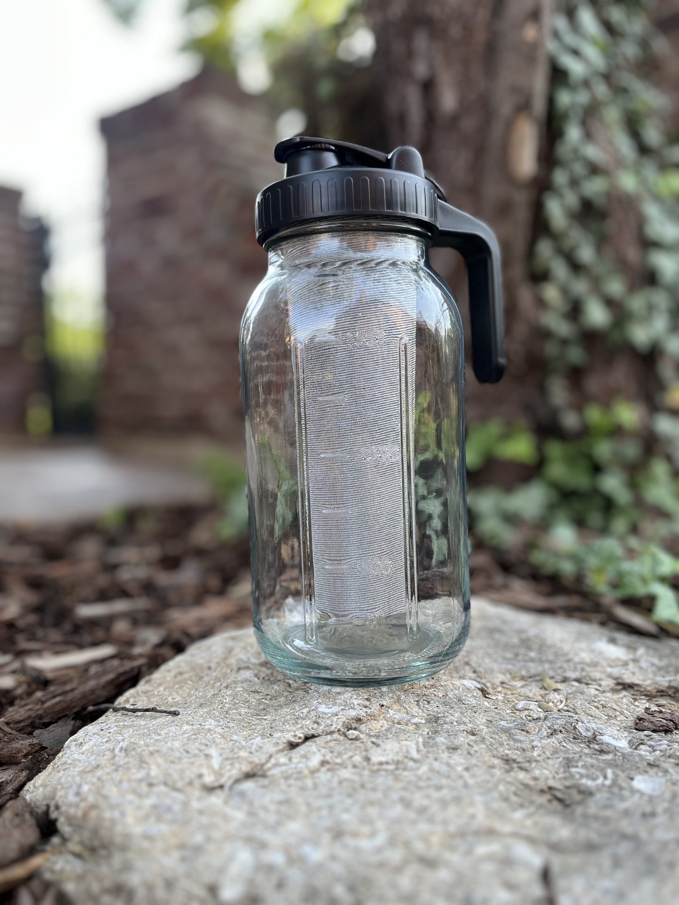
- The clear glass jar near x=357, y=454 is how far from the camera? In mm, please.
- 535 mm
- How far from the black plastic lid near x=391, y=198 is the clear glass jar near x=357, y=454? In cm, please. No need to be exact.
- 12 cm
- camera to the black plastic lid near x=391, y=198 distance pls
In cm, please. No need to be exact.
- 51 cm
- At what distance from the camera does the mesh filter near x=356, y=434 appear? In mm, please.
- 535 mm
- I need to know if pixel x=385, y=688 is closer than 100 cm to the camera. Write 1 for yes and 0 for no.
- 1
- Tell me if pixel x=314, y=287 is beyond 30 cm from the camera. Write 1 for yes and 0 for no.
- 1
